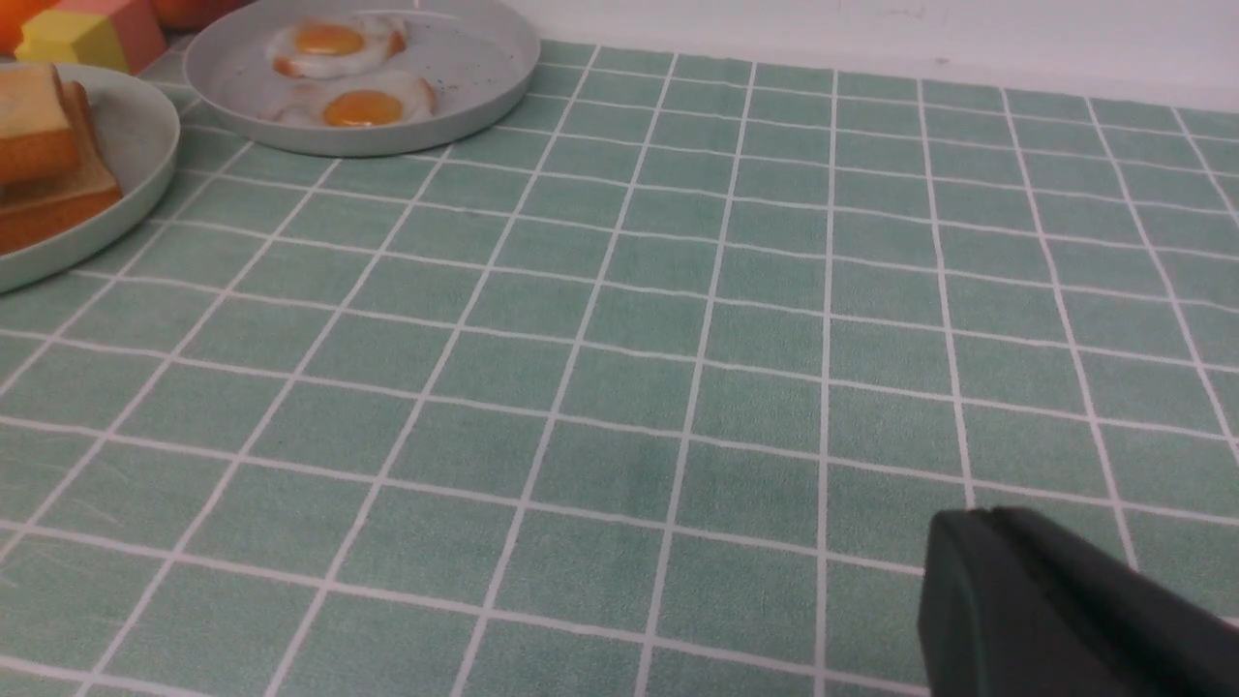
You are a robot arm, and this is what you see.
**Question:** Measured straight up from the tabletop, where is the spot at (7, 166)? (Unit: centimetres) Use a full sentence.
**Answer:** Relative to the tabletop, the height of the spot at (7, 166) is 4.3 cm.

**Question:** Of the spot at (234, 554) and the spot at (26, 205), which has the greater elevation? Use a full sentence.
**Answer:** The one that's higher is the spot at (26, 205).

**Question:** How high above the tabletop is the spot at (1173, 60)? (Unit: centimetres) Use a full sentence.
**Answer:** Relative to the tabletop, the height of the spot at (1173, 60) is 2.3 cm.

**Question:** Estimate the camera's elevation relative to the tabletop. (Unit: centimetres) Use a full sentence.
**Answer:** The lens's height over the tabletop is 22.7 cm.

